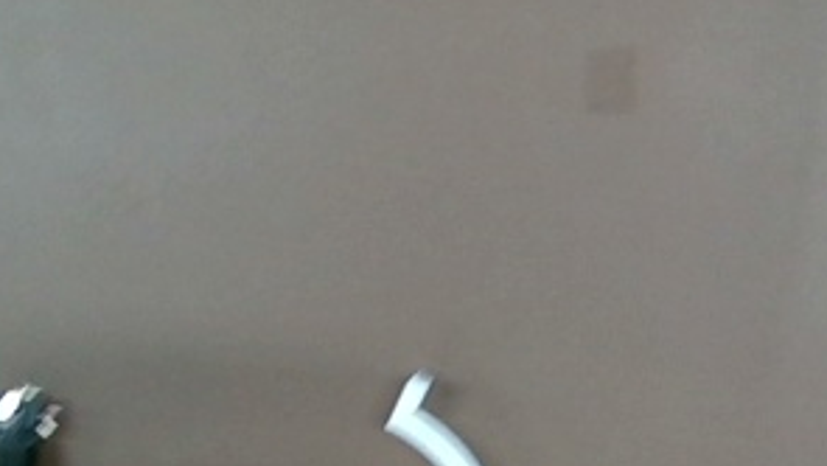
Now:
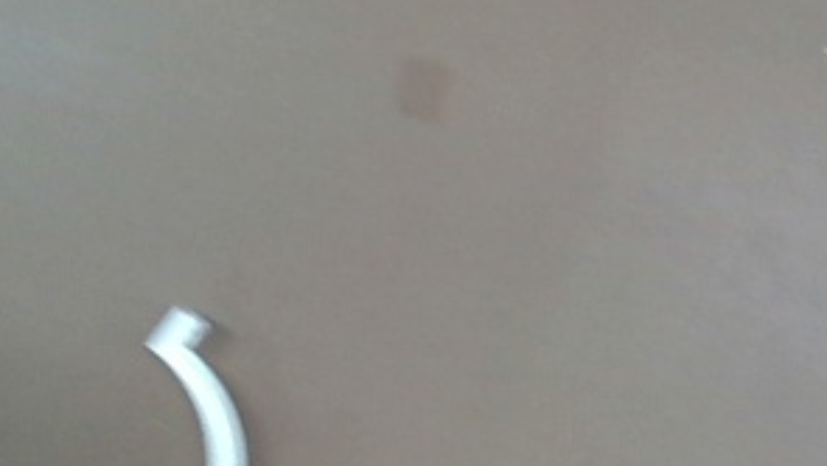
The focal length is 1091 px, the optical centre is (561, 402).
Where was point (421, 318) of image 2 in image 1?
[658, 330]
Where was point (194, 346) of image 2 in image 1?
[423, 407]
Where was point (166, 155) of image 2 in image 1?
[354, 216]
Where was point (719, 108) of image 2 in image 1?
out of view
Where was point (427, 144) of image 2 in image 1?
[627, 140]
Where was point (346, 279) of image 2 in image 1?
[568, 305]
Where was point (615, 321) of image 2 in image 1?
out of view
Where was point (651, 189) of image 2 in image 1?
out of view
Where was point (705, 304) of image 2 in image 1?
out of view
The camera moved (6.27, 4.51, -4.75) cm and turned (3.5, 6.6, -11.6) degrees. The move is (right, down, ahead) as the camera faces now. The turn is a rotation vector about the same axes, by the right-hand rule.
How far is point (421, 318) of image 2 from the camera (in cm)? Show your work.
Match in image 1: (658, 330)
Lens distortion: small
Corrected for the turn = (658, 330) rotated by (-3.5, -6.6, 11.6) degrees = (539, 405)
Shift in x = 539 - 421 = 118 px
Pixels from centre = 539 - 561 = -22 px
Depth = (focal length * move right - pixels from centre * move ahead) / shift = (1091 * 6.27 - (-22) * (-4.75)) / 118 = (6840.57 - 104.5) / 118 = 6736.07 / 118 = 57.1 cm
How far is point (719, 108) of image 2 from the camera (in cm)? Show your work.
Match in image 1: out of view, so can't triangulate
Estimated depth ≈ 57.3 cm
